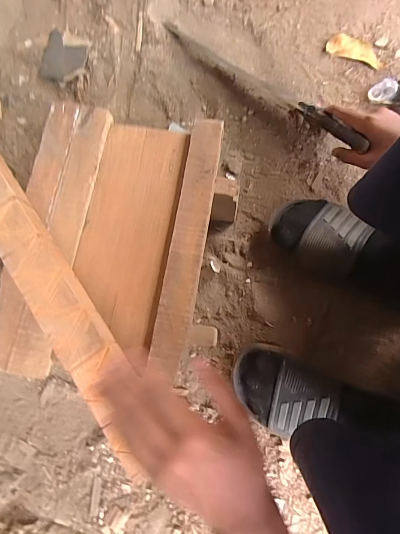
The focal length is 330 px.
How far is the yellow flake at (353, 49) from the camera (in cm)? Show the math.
Edges: (324, 45), (382, 63)
Real size ≈ 10.9 cm
Apparent size = √((382 − 324)² + (63 − 45)²) = 61 px
Depth = focal length × real size / apparent size = 330 × 10.9 / 61 = 59.0 cm
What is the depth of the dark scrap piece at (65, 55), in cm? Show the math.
Edges: (59, 30), (43, 78)
Real size ≈ 9.3 cm
Apparent size = √((59 − 43)² + (78 − 30)²) = 51 px
Depth = focal length × real size / apparent size = 330 × 9.3 / 51 = 60.2 cm
